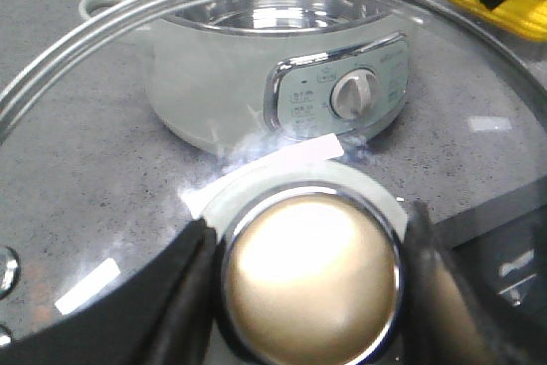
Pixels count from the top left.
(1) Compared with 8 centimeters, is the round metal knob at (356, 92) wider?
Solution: no
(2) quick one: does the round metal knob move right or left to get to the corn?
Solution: right
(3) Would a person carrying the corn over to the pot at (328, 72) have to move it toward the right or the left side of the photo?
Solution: left
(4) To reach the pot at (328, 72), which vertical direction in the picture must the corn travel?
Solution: down
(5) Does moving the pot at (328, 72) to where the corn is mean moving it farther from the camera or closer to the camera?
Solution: farther
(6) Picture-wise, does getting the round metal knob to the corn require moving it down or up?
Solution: up
